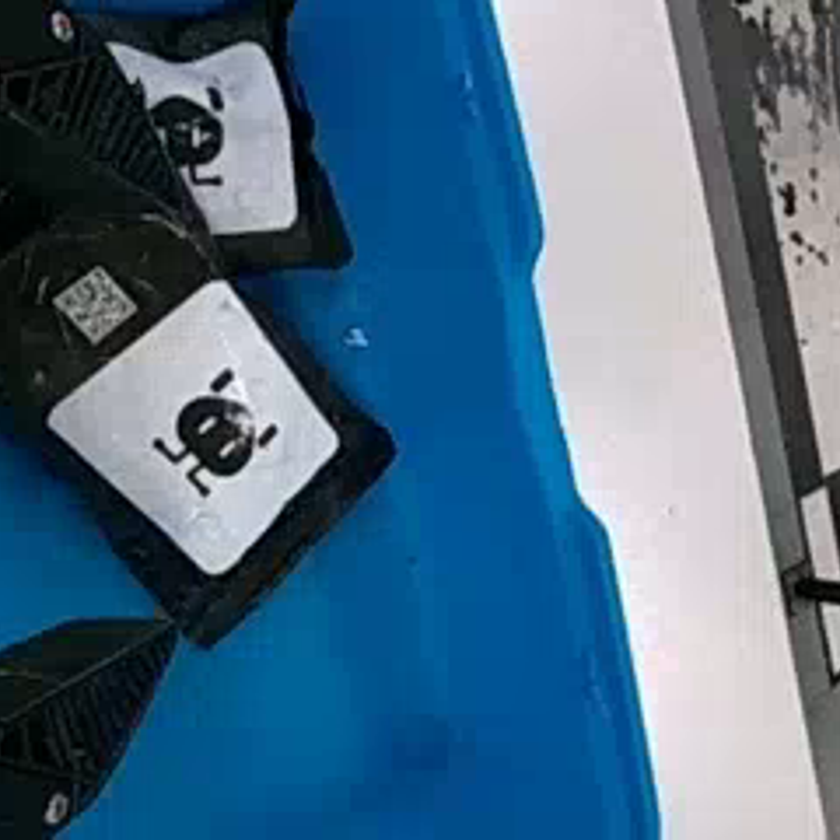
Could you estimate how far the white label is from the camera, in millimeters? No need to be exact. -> Maybe 180 millimeters.
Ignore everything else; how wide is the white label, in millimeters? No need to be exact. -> Around 14 millimeters across.
